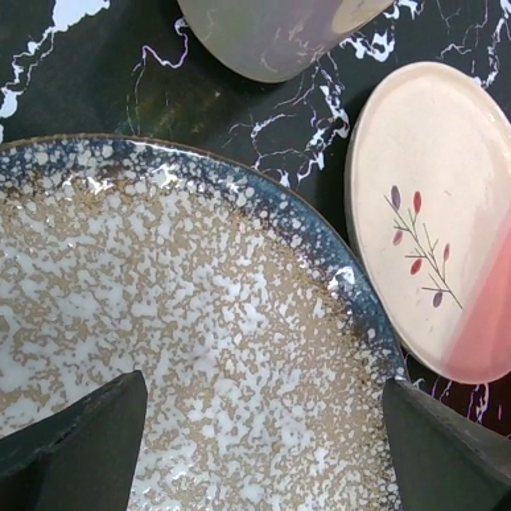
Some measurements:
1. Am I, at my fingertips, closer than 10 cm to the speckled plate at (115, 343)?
yes
